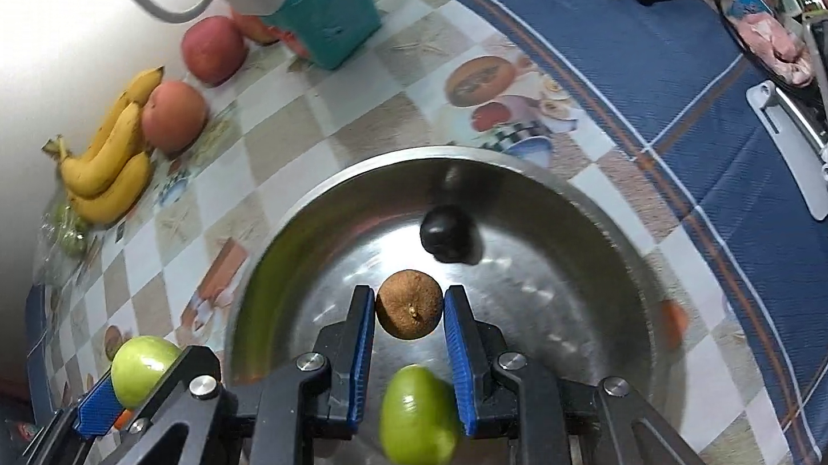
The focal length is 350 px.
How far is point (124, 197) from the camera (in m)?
0.301
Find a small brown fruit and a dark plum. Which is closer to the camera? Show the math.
Small brown fruit: pixel (409, 311), depth ≈ 11.5 cm
Dark plum: pixel (445, 235), depth ≈ 17.6 cm
Depths: 11.5 < 17.6
Closer: small brown fruit
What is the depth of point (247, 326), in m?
0.188
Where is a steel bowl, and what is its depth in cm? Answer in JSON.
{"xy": [559, 261], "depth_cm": 16.8}
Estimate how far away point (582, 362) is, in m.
0.149
